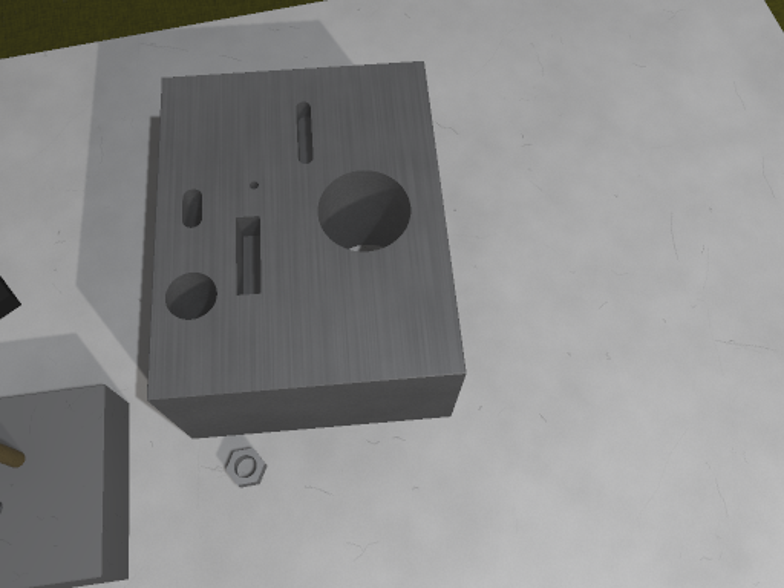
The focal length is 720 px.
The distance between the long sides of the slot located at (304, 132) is 0.7 cm.
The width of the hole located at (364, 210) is 4.2 cm.
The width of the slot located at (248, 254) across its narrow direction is 1.1 cm.
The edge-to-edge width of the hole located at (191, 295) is 2.2 cm.
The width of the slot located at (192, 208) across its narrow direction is 0.9 cm.
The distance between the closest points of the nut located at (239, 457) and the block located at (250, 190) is 0.9 cm.
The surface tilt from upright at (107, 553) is 1°.
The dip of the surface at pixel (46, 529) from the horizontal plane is 0°.
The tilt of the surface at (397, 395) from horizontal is 90°.
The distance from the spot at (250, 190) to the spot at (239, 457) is 12.6 cm.
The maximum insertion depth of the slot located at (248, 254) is 1.8 cm.
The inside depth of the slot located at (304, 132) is 1.1 cm.
